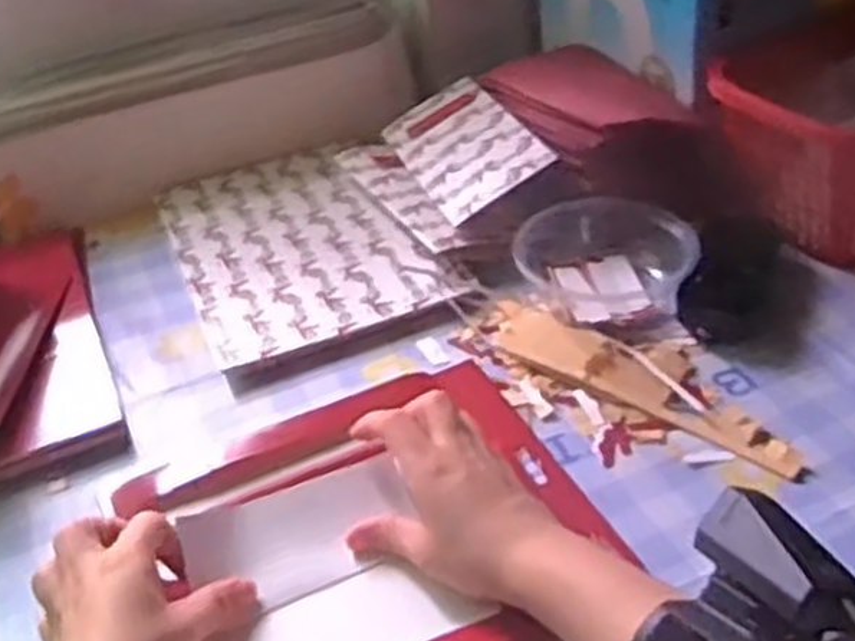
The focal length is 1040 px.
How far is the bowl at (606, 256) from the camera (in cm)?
68.1
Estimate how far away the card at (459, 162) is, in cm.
78.8
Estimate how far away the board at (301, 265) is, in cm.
77.7
